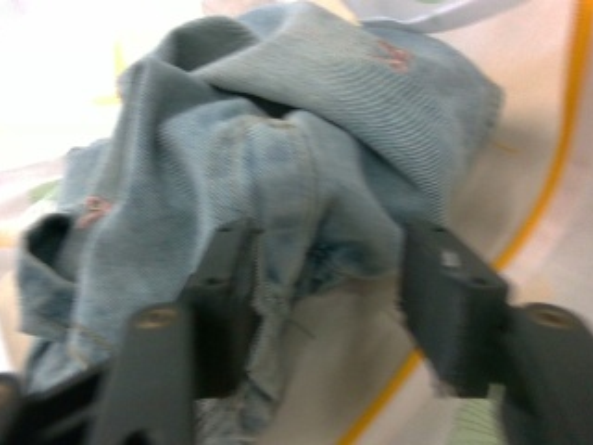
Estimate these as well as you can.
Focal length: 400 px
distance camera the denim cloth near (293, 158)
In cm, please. 10.0 centimeters.
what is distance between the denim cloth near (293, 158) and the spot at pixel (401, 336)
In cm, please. 10.3 centimeters.
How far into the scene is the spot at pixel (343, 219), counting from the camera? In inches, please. 4.5 inches.
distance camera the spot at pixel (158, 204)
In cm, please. 11.5 centimeters.
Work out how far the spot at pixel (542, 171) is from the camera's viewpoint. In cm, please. 18.5 centimeters.
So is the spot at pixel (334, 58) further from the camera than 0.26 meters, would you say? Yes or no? No.
